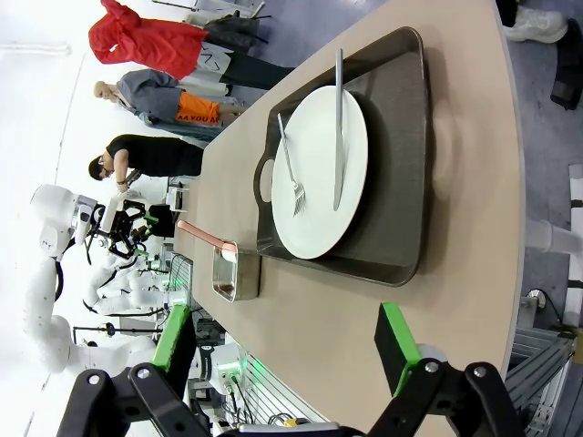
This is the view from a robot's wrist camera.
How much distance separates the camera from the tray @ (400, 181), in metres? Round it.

0.35 metres

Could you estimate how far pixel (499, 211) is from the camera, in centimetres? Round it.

25 centimetres

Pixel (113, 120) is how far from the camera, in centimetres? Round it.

432 centimetres

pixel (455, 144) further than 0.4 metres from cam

no

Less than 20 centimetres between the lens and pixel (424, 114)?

no

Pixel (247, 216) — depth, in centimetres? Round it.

77 centimetres

